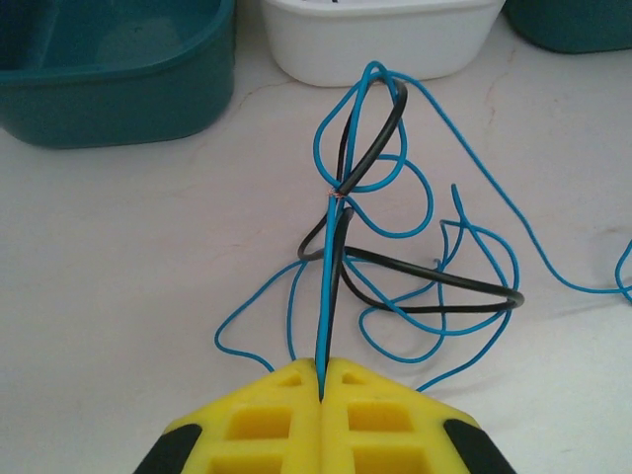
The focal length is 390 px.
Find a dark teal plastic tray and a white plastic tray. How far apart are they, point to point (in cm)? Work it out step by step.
Dark teal plastic tray: at (97, 73), depth: about 17.5 cm
White plastic tray: at (323, 41), depth: about 21.2 cm
Difference across the image: about 10.9 cm
Depth difference = 21.2 - 17.5 = 3.7 cm
Total distance = sqrt(difference across the image^2 + depth difference^2) = sqrt(10.9^2 + 3.7^2) = 11.5 cm
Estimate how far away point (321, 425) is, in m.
0.063
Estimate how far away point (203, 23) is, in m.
0.285
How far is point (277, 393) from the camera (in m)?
0.074
